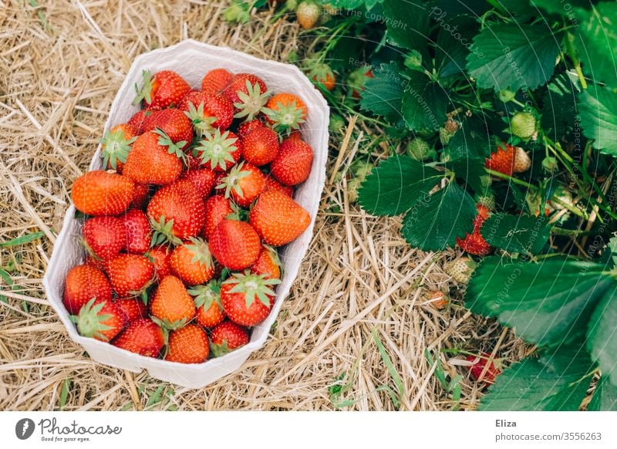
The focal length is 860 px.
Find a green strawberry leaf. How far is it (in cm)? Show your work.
Position in the image: (542, 383)
Opposite edges: (480, 402), (592, 367)
Apparent size = sqrt((592 - 480)^2 + (402 - 367)^2) = 117 px
True size ≈ 7.5 cm
Depth = focal length * true size / apparent size = 860 * 7.5 / 117 = 55.1 cm
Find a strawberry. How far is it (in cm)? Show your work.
Position in the image: (177, 212)
Opposite edges: (160, 243), (190, 181)
Apparent size = sqrt((190 - 160)^2 + (243 - 181)^2) = 69 px
True size ≈ 4.3 cm
Depth = focal length * true size / apparent size = 860 * 4.3 / 69 = 53.6 cm
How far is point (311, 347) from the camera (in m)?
0.596
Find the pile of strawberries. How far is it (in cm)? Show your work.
Position in the image: (190, 217)
Opposite edges: (133, 351), (248, 73)
Apparent size = sqrt((248 - 133)^2 + (351 - 73)^2) = 301 px
True size ≈ 19.0 cm
Depth = focal length * true size / apparent size = 860 * 19.0 / 301 = 54.3 cm
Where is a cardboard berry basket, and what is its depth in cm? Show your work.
Position in the image: (290, 255)
Opposite edges: (133, 369), (256, 58)
Apparent size = sqrt((256 - 133)^2 + (369 - 58)^2) = 334 px
True size ≈ 22.3 cm
Depth = focal length * true size / apparent size = 860 * 22.3 / 334 = 57.4 cm
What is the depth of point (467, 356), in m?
0.607
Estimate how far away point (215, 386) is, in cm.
57.9
